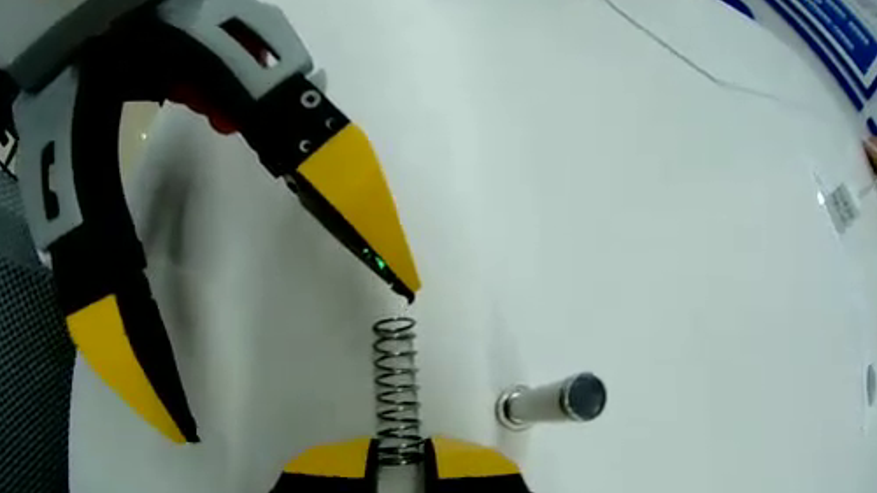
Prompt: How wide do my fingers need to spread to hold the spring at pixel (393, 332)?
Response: Approx. 0.6 inches

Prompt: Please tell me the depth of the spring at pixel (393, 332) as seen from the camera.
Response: Approx. 5.4 inches

